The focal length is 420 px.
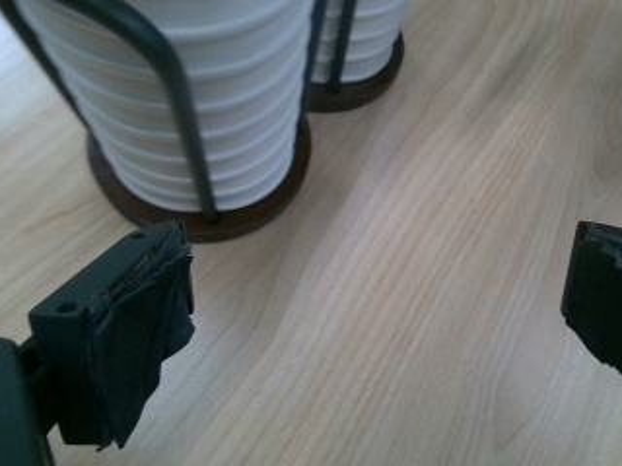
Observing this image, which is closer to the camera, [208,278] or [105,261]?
[105,261]

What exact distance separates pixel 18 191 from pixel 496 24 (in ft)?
1.030

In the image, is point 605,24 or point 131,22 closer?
point 131,22

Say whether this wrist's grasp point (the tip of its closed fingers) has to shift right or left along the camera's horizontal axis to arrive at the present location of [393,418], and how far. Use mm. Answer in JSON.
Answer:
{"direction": "right", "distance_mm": 19}

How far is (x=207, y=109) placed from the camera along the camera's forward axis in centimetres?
13.0

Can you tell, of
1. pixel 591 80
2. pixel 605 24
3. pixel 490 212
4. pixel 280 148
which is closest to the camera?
pixel 280 148

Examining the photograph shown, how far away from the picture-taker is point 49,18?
111 mm

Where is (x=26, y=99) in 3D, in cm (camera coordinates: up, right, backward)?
(6.8, -14.4, -22.1)

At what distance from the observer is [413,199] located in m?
0.225

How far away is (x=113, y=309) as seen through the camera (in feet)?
0.224

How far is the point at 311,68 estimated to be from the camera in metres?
0.180

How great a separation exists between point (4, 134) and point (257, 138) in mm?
141

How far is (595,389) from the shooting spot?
19.3 centimetres

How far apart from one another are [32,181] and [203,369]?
0.120 meters

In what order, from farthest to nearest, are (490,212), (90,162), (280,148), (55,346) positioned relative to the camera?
(490,212) → (90,162) → (280,148) → (55,346)

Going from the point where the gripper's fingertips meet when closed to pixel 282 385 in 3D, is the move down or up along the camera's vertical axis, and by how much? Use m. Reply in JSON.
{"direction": "down", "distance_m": 0.057}

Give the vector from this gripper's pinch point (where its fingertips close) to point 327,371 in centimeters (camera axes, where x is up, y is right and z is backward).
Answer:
(-5.3, -0.9, -7.0)

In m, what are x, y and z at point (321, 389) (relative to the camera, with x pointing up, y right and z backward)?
(-0.067, 0.005, -0.179)

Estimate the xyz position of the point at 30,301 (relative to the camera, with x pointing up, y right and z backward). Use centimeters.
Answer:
(-2.9, -11.6, -18.1)

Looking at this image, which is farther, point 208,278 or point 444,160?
point 444,160

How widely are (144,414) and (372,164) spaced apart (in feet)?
0.524

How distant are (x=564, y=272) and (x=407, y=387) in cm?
11.0

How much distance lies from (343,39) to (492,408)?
184 millimetres

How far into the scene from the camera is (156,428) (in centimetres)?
16.6

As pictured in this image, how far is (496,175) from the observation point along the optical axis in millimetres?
239

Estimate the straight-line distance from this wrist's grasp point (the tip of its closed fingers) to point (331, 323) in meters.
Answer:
0.086

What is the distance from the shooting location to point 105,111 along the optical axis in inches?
5.40
